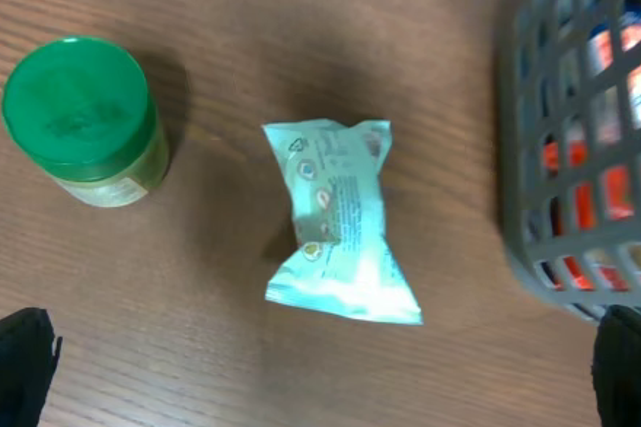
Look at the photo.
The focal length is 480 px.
[request] Would taping a card over the left half of the image leave the green-lidded jar mostly uncovered?
[reply] No.
[request] Suppose the photo fades out column by column, beginning on the right. Is the green-lidded jar gone before the middle of the picture?
[reply] No.
